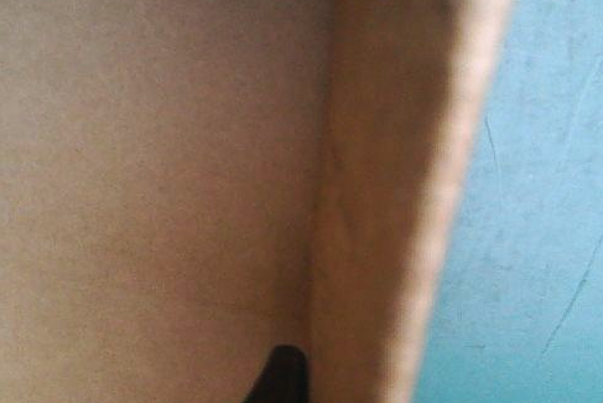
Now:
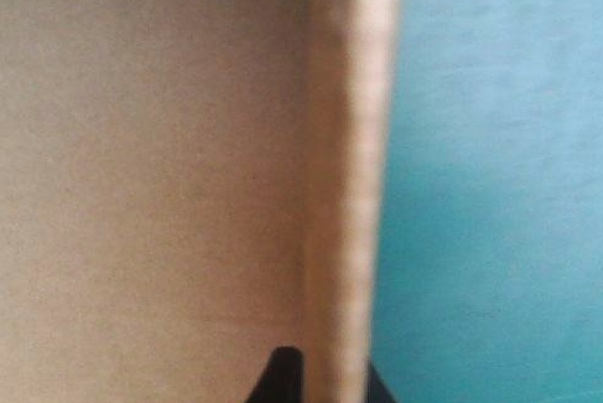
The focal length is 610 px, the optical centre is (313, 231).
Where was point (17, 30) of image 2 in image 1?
out of view
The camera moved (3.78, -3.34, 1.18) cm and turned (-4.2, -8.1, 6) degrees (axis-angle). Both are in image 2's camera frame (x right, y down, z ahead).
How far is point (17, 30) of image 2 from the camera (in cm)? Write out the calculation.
Same point in image 1: out of view, so can't triangulate
Depth by eye ~ 13.9 cm
